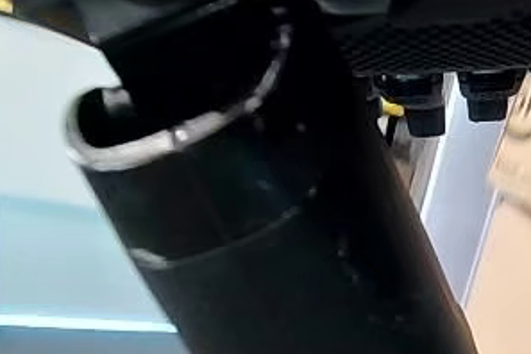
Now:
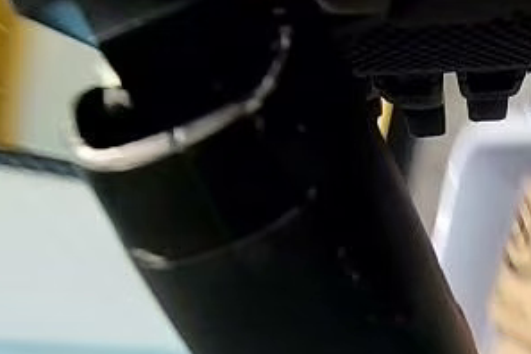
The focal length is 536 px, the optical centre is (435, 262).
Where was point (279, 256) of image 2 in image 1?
on the gripper
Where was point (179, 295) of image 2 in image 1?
on the gripper
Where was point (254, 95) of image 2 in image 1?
on the gripper
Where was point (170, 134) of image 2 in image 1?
on the gripper
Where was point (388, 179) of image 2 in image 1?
on the gripper
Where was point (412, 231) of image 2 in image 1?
on the gripper
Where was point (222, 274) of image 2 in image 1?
on the gripper
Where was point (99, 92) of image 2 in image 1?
on the gripper
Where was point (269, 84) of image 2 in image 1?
on the gripper
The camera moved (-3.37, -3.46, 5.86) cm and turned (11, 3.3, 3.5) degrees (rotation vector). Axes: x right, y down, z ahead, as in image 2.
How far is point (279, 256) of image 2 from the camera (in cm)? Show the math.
In image 1: it moves with the camera, so can't triangulate
Estimated depth: about 5.2 cm
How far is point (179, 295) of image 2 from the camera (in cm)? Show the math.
In image 1: it moves with the camera, so can't triangulate
Estimated depth: about 5.4 cm
